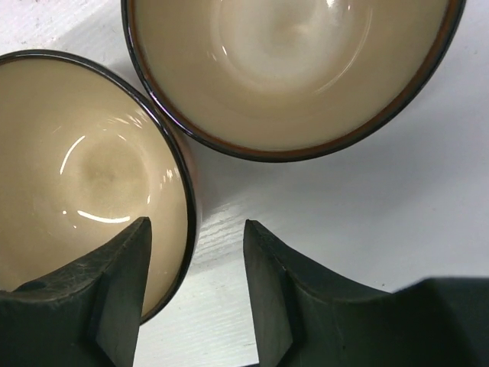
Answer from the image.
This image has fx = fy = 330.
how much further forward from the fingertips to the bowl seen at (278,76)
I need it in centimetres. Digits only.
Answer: 6.2
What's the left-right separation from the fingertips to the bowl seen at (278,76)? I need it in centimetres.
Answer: right by 4.0
